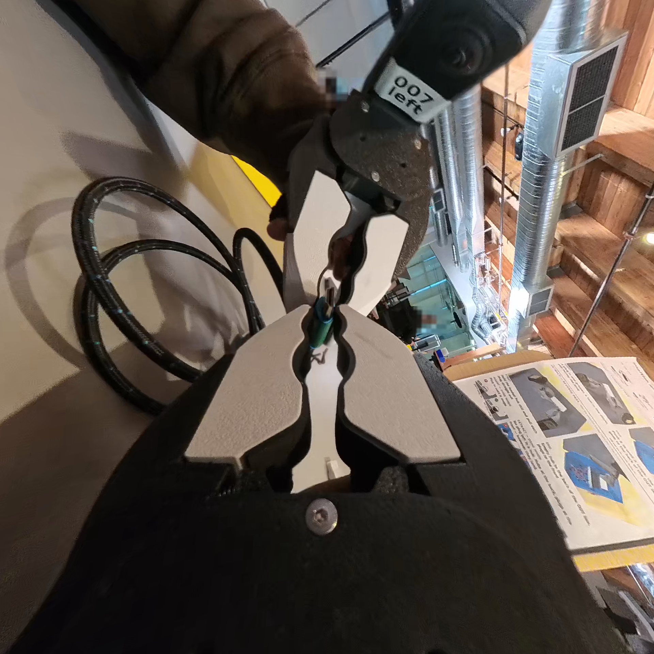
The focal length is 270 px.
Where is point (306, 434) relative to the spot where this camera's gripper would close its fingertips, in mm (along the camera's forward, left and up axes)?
(-66, 5, -39)

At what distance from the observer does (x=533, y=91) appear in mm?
2279

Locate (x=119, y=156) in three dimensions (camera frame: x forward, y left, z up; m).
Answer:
(0.202, 0.153, 0.126)

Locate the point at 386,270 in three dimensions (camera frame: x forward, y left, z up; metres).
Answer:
(0.169, -0.037, 0.035)

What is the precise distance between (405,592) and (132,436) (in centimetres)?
14.8

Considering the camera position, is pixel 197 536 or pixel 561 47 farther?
pixel 561 47

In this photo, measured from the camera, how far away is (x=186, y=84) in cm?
21.8

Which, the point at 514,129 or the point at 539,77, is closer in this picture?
the point at 539,77

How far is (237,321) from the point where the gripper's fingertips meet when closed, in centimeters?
14.1

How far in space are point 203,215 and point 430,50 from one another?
9.00 inches

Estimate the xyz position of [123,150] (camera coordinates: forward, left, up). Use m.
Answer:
(0.208, 0.154, 0.134)

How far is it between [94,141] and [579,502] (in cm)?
71.0

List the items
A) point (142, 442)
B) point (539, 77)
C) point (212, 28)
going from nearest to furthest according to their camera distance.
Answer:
point (142, 442) → point (212, 28) → point (539, 77)

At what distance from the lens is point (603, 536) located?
1.286ft

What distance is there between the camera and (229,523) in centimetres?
4.9

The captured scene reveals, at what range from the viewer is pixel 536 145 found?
2494mm

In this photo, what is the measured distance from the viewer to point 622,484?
1.381 ft

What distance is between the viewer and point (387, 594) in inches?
1.62

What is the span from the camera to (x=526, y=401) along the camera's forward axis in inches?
20.22

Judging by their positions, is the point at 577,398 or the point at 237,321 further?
the point at 577,398

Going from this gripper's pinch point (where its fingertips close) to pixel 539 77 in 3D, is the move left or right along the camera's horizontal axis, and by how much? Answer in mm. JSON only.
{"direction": "right", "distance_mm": 1663}

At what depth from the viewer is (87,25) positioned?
224mm

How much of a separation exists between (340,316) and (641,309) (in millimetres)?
4114

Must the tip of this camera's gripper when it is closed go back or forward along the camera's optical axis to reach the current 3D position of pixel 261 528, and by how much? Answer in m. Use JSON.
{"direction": "back", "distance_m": 0.096}

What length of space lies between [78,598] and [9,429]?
9.7cm

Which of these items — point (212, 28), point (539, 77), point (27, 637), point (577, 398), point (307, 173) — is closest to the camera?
point (27, 637)

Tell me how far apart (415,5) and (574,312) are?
5402 mm
